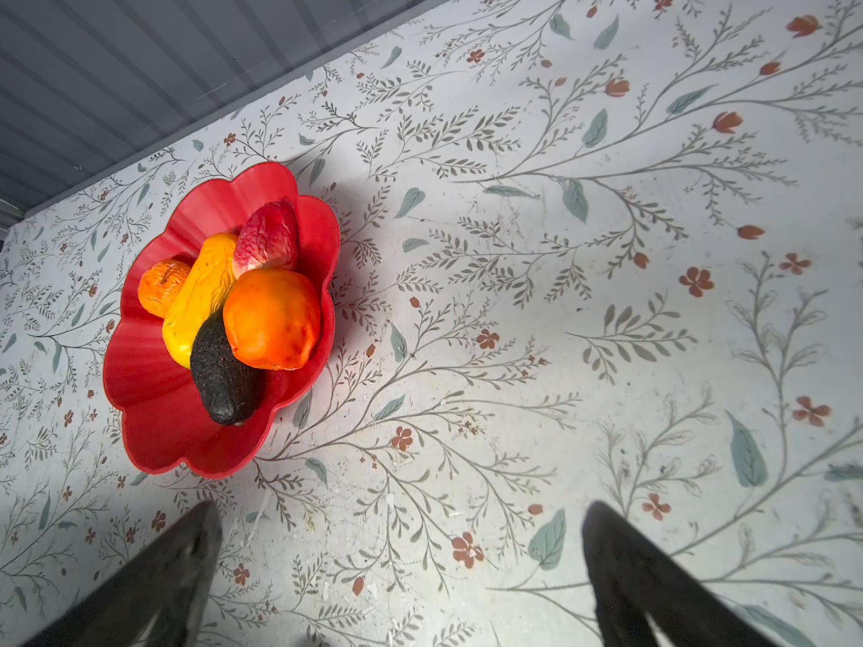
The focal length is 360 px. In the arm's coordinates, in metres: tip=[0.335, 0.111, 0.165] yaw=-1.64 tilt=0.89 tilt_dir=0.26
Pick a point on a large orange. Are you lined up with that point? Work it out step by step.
Large orange: at (272, 306)
Going straight down, the gripper lands at: (501, 492)
Offset right in the image ≈ -0.141 m
Offset up in the image ≈ 0.114 m
Image right, in the arm's axes = (cos(yaw), sin(yaw)) = (cos(-1.64), sin(-1.64)) = (-0.069, -0.998)
Image up, in the arm's axes = (-sin(yaw), cos(yaw)) = (0.998, -0.069)
Move = offset right × image right + offset up × image up = -0.141 × (-0.069, -0.998) + 0.114 × (0.998, -0.069) = (0.124, 0.133) m
New position = tip + move = (0.335, 0.111) + (0.124, 0.133) = (0.459, 0.244) m
Length of the move = √(0.124² + 0.133²) = 0.182 m
Lined up (within 0.02 m)? 0.182 ≥ 0.02, so no
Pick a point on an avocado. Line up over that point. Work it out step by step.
Avocado: at (229, 383)
Going straight down, the gripper lands at: (501, 492)
Offset right in the image ≈ -0.194 m
Offset up in the image ≈ 0.071 m
Image right, in the arm's axes = (cos(yaw), sin(yaw)) = (cos(-1.64), sin(-1.64)) = (-0.069, -0.998)
Image up, in the arm's axes = (-sin(yaw), cos(yaw)) = (0.998, -0.069)
Move = offset right × image right + offset up × image up = -0.194 × (-0.069, -0.998) + 0.071 × (0.998, -0.069) = (0.084, 0.189) m
New position = tip + move = (0.335, 0.111) + (0.084, 0.189) = (0.419, 0.300) m
Length of the move = √(0.084² + 0.189²) = 0.207 m
Already lined up (within 0.02 m)? 0.207 ≥ 0.02, so no
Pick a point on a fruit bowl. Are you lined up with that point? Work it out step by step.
Fruit bowl: at (171, 434)
Going straight down, the gripper lands at: (501, 492)
Offset right in the image ≈ -0.259 m
Offset up in the image ≈ 0.036 m
Image right, in the arm's axes = (cos(yaw), sin(yaw)) = (cos(-1.64), sin(-1.64)) = (-0.069, -0.998)
Image up, in the arm's axes = (-sin(yaw), cos(yaw)) = (0.998, -0.069)
Move = offset right × image right + offset up × image up = -0.259 × (-0.069, -0.998) + 0.036 × (0.998, -0.069) = (0.054, 0.256) m
New position = tip + move = (0.335, 0.111) + (0.054, 0.256) = (0.389, 0.367) m
Length of the move = √(0.054² + 0.256²) = 0.262 m
Lined up (within 0.02 m)? 0.262 ≥ 0.02, so no
